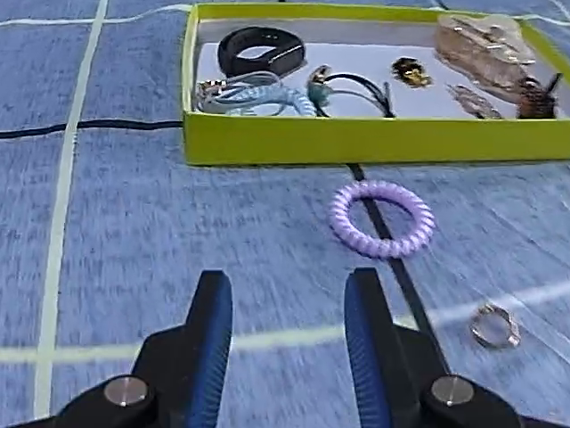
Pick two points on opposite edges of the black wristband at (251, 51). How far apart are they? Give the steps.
True span ≈ 6.1 cm
Edge pixels: (217, 52), (304, 51)
Apparent span = √((304 - 217)² + (52 - 51)²) = 87 px
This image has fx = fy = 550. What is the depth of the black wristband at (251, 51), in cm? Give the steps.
Distance = focal length · true span / apparent span = 550 · 6.1 / 87 = 38.6 cm
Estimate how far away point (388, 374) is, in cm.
8.4
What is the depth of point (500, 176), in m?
0.314
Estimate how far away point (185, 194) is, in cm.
28.1
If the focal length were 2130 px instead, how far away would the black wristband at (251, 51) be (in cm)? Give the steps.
Distance = focal length · true span / apparent span = 2130 · 6.1 / 87 = 149.3 cm
